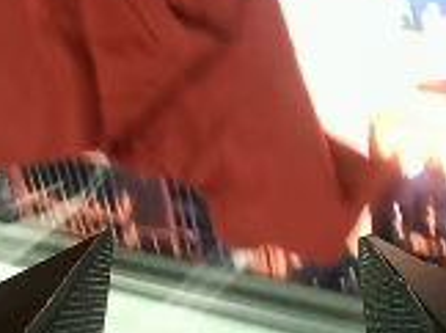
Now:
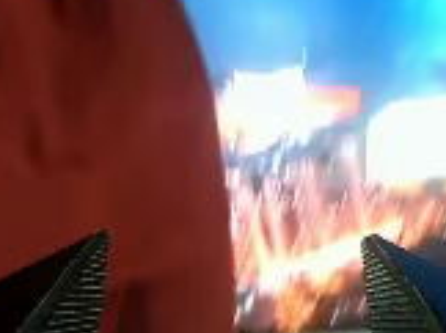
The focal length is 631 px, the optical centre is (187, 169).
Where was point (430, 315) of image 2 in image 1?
on the gripper
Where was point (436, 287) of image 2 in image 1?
on the gripper
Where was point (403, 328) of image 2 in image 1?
on the gripper
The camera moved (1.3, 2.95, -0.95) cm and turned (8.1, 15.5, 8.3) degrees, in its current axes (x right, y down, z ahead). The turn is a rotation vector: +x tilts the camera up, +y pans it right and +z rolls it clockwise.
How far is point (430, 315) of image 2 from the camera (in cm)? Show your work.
Match in image 1: it moves with the camera, so can't triangulate
Depth by eye ≈ 13.0 cm
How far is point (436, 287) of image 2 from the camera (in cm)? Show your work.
Match in image 1: it moves with the camera, so can't triangulate
Depth by eye ≈ 13.7 cm
